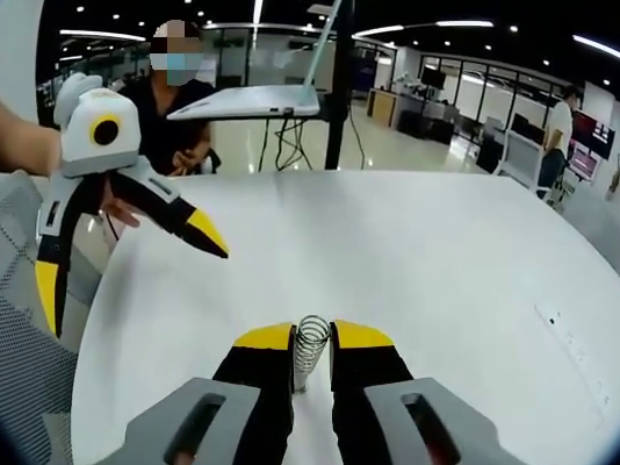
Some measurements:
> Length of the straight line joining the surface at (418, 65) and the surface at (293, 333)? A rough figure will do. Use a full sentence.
The direct distance between the surface at (418, 65) and the surface at (293, 333) works out to 692 cm.
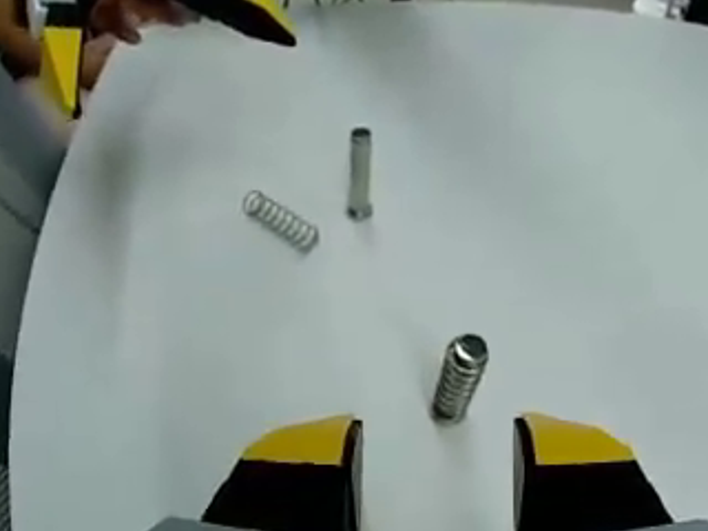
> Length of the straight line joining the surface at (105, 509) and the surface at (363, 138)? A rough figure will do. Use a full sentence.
The direct distance between the surface at (105, 509) and the surface at (363, 138) works out to 22 cm.
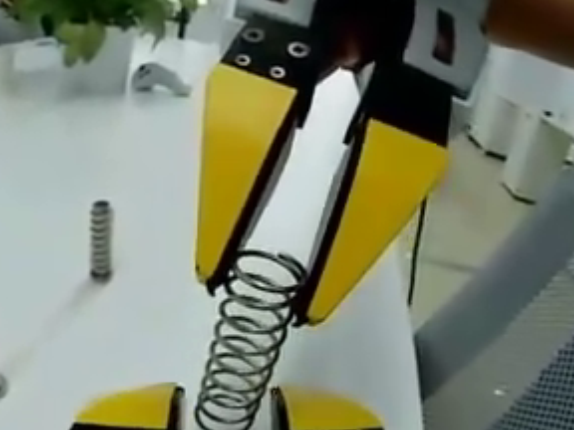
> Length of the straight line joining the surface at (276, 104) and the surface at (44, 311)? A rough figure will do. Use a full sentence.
The direct distance between the surface at (276, 104) and the surface at (44, 311) works out to 21 cm.
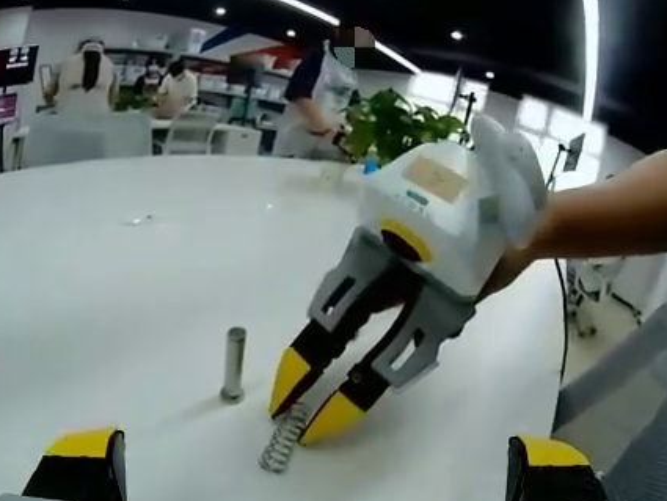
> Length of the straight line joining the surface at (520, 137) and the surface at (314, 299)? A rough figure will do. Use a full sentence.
The direct distance between the surface at (520, 137) and the surface at (314, 299) works out to 14 cm.
